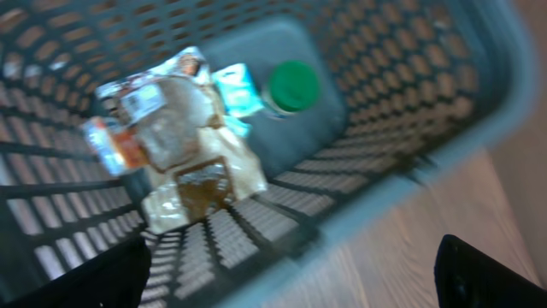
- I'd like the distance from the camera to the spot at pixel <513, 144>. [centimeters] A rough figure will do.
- 54 cm.
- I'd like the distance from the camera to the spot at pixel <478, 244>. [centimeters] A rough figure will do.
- 54 cm.
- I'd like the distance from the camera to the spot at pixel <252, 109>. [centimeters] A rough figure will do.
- 41 cm.
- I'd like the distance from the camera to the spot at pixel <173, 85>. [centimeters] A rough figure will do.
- 38 cm.
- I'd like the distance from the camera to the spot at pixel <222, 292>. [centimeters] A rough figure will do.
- 17 cm.
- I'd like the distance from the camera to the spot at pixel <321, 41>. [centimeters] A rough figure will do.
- 44 cm.
